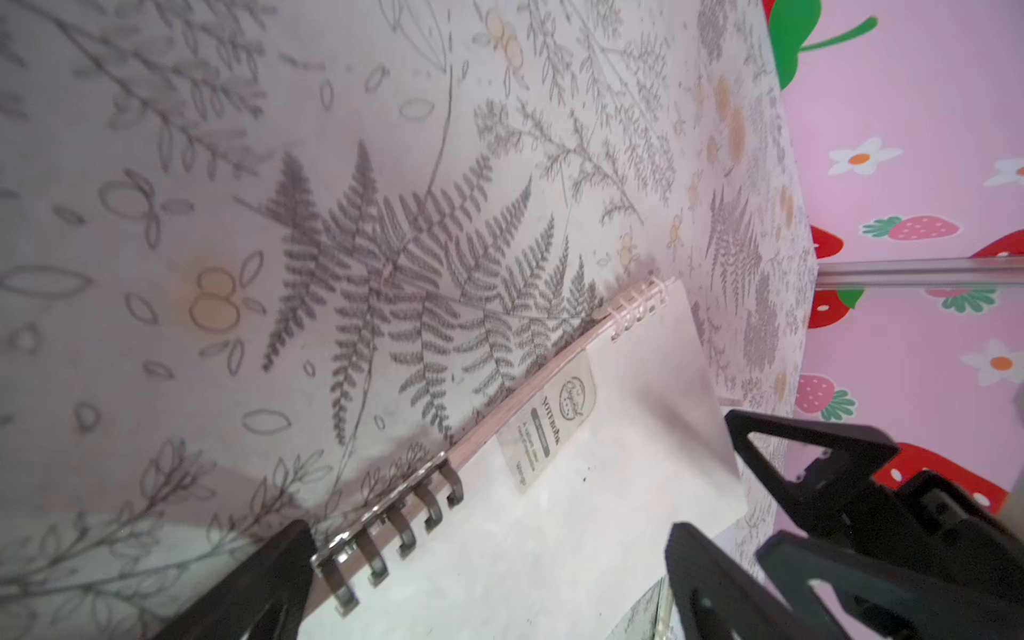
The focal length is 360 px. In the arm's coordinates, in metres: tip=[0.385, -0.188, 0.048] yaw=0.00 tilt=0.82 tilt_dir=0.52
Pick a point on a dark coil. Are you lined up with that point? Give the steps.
Dark coil: at (405, 534)
Going straight down, the gripper lands at: (435, 488)
Gap right in the picture ~ -0.011 m
Gap up in the picture ~ -0.010 m
Picture right, in the arm's axes = (cos(yaw), sin(yaw)) = (cos(0.00), sin(0.00)) = (1.000, 0.000)
Picture up, in the arm's axes = (-sin(yaw), cos(yaw)) = (0.000, 1.000)
Move = gap right * picture right + gap up * picture up = -0.011 * (1.000, 0.000) + (-0.010) * (0.000, 1.000) = (-0.011, -0.010) m
Goal = tip + move = (0.385, -0.188) + (-0.011, -0.010) = (0.374, -0.198) m
Length of the move = sqrt((-0.011)**2 + (-0.010)**2) = 0.015 m
Lined up (within 0.02 m)? 0.015 < 0.02, so yes
